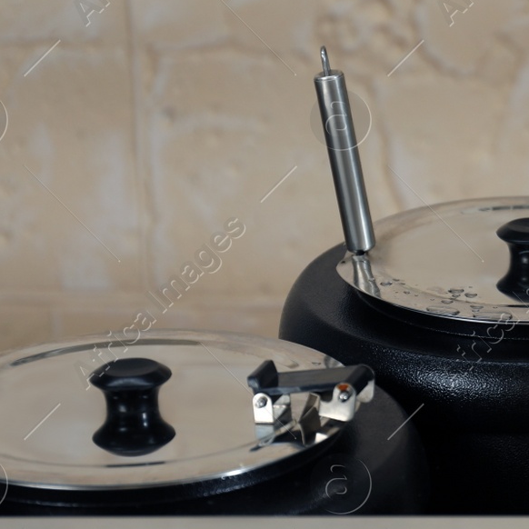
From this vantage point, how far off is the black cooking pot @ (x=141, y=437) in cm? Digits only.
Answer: 112.6
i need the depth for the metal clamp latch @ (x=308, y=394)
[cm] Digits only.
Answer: 116.0
